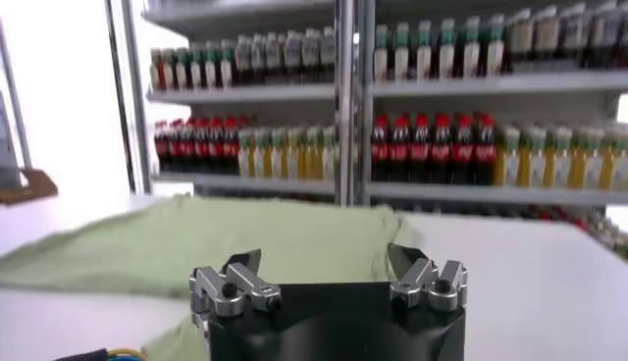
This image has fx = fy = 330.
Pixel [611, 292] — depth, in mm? 317 millimetres from the camera.
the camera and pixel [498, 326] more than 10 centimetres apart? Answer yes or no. Yes
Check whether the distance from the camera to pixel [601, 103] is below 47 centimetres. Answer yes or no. No
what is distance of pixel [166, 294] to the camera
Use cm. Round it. Roughly 34 centimetres from the viewpoint.
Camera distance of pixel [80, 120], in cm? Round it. It's 223 centimetres away.
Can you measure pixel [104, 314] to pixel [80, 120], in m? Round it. ~2.46 metres
